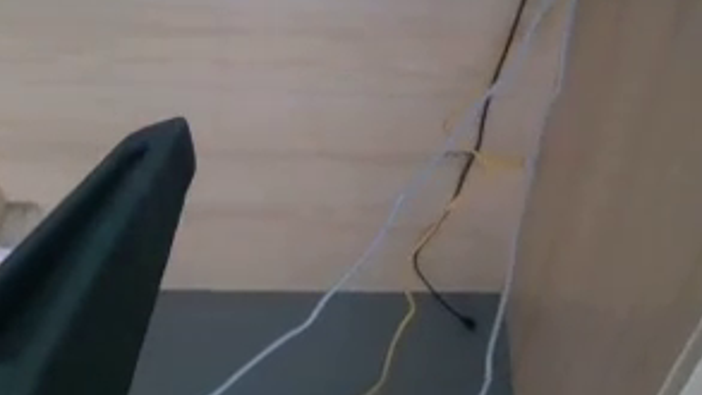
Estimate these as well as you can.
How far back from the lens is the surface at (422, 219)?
116.4 cm.

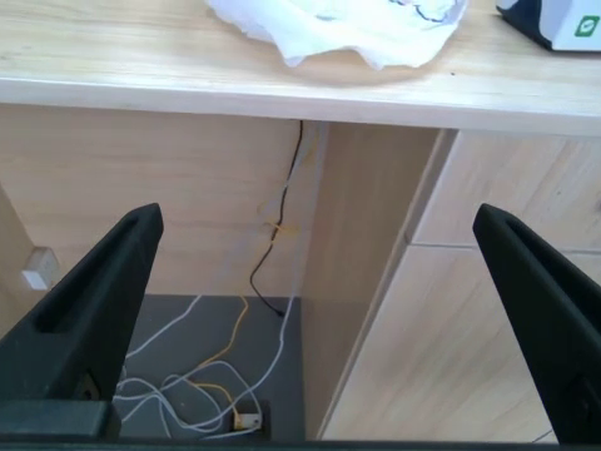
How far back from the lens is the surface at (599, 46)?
36.9 cm.

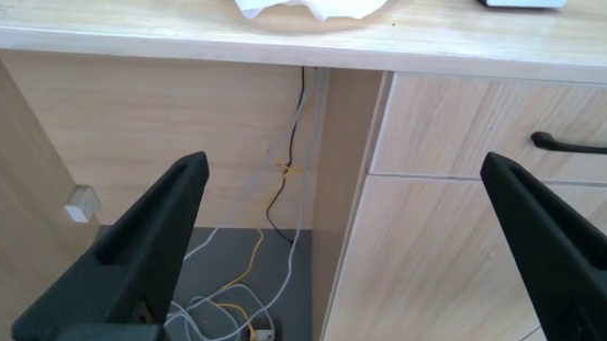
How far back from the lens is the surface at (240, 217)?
125.3 cm.

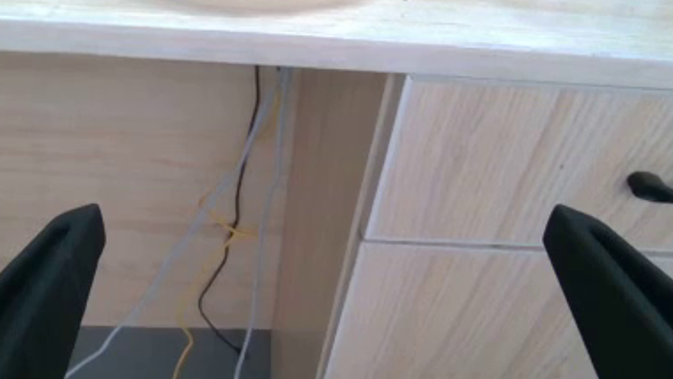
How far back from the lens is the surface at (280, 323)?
96.9 cm.

